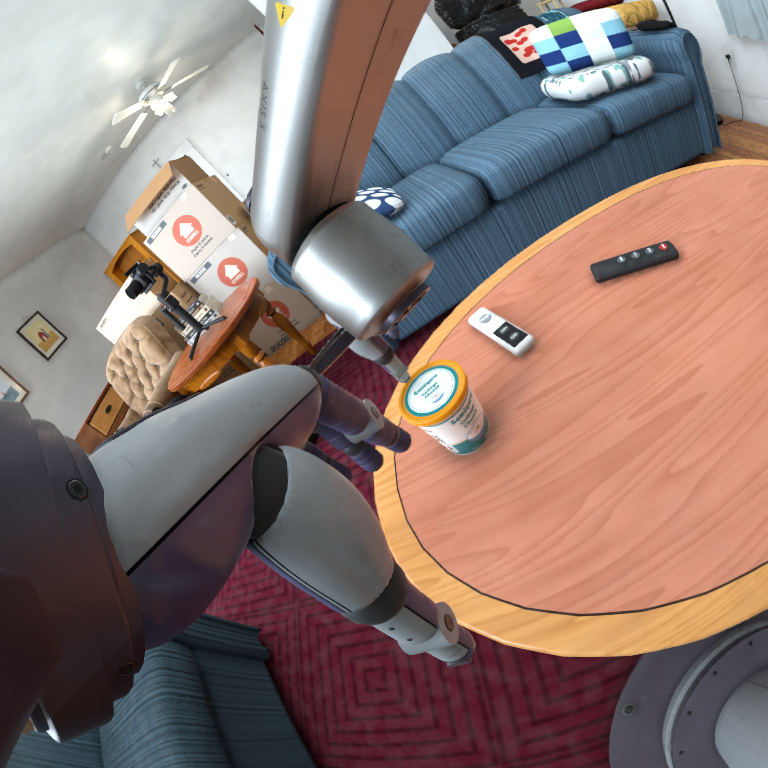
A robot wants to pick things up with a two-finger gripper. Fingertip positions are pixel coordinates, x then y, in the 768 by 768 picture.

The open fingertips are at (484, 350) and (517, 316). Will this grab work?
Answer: Yes

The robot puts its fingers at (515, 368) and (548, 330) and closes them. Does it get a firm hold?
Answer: No

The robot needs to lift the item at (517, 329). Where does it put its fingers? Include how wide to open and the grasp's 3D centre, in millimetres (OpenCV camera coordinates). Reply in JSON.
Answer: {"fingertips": [[487, 344], [512, 321]], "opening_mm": 60, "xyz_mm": [197, -87, 572]}

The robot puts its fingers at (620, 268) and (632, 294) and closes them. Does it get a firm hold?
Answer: No

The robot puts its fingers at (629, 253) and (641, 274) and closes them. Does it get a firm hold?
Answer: Yes

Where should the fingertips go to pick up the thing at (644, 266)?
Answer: [[624, 251], [632, 280]]

